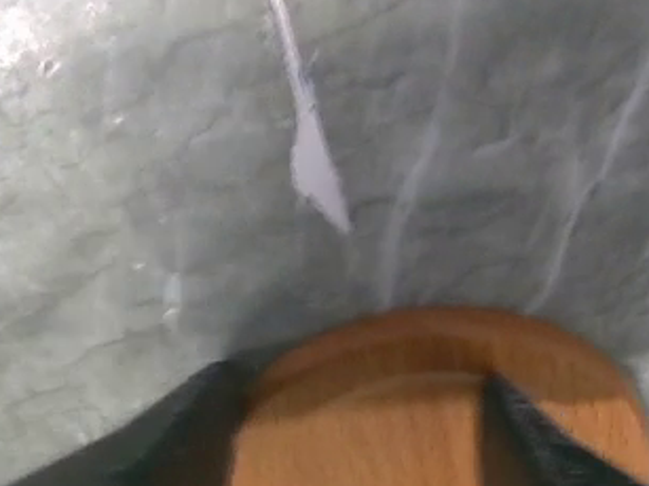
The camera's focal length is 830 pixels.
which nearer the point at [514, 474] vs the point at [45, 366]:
the point at [514, 474]
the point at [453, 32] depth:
118 mm
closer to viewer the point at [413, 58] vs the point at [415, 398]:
the point at [413, 58]
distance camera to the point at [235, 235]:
137 mm
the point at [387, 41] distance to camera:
119 mm
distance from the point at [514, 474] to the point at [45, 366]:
91 mm
